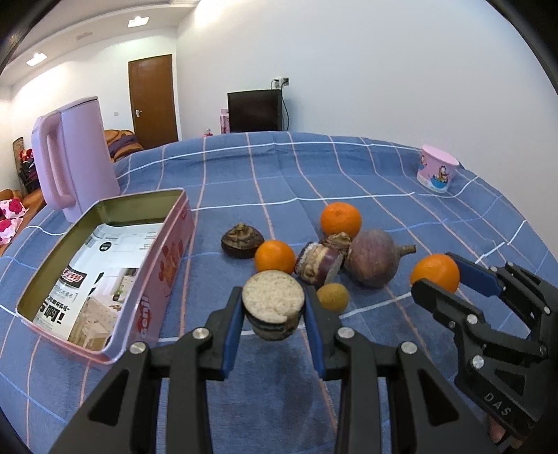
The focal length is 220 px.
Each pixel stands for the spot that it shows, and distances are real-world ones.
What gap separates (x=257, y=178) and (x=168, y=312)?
26.6cm

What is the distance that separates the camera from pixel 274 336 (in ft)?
0.351

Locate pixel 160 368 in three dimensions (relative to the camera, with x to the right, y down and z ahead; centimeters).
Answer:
(-4.3, 4.9, 6.2)

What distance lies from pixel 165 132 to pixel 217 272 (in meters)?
4.377

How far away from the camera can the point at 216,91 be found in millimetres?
2161

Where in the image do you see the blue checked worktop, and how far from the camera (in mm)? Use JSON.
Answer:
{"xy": [349, 175], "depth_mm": 385}

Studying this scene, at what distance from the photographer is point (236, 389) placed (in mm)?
107

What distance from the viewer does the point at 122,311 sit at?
0.097 meters

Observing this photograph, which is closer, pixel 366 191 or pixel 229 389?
pixel 229 389

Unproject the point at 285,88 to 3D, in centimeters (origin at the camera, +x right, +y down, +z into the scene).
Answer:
(10.1, -121.3, 141.5)

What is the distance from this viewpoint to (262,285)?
11.1 centimetres

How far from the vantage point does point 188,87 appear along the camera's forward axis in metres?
2.694

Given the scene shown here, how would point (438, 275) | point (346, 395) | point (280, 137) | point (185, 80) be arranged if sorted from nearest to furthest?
point (346, 395), point (438, 275), point (280, 137), point (185, 80)

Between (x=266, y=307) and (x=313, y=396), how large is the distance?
0.224 ft

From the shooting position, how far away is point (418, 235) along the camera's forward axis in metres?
0.231

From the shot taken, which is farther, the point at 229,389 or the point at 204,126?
the point at 204,126

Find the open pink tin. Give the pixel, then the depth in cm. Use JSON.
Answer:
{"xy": [105, 265], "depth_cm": 18.4}

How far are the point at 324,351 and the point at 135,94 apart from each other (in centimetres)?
444.3

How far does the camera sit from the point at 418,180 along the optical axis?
401mm
